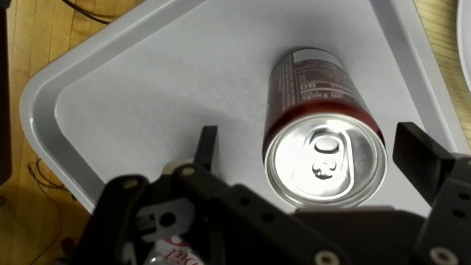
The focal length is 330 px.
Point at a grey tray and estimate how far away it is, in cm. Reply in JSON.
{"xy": [165, 77], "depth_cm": 25.2}
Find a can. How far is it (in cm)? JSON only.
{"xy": [324, 155], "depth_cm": 14.5}
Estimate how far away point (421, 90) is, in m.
0.23
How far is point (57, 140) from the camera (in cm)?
28.0
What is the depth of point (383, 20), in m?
0.22
